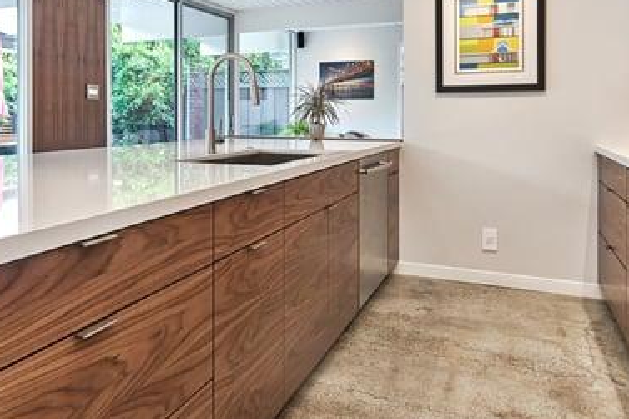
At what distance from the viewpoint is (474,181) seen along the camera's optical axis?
3603mm

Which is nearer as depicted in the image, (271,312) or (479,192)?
(271,312)

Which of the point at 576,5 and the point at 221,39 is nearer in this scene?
the point at 576,5

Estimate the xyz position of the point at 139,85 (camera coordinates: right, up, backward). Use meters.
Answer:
(-1.66, 1.17, -5.57)

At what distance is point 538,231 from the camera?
3481 mm

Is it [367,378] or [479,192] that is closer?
[367,378]

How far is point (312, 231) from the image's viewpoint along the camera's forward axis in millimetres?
2124

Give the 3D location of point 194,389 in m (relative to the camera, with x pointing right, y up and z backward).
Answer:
(-0.27, -0.40, -1.31)

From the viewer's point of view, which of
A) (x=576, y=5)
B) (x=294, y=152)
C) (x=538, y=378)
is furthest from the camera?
(x=576, y=5)

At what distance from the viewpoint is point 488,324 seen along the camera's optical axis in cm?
289

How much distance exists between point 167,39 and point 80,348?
18.0 feet

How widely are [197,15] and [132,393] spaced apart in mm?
6021

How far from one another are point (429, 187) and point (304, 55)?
5098mm

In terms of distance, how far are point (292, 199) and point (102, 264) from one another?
965 mm

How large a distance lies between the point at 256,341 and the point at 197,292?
39 cm

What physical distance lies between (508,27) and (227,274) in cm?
266

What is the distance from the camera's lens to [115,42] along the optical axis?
17.0ft

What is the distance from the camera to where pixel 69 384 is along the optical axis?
0.93m

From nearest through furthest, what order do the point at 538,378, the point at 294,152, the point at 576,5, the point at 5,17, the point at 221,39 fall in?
the point at 538,378 → the point at 294,152 → the point at 576,5 → the point at 5,17 → the point at 221,39

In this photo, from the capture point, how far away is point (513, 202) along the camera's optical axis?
139 inches

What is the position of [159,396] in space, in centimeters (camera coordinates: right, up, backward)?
(-31, -37, -118)

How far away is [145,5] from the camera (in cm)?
566

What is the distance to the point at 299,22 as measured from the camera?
6.89 metres
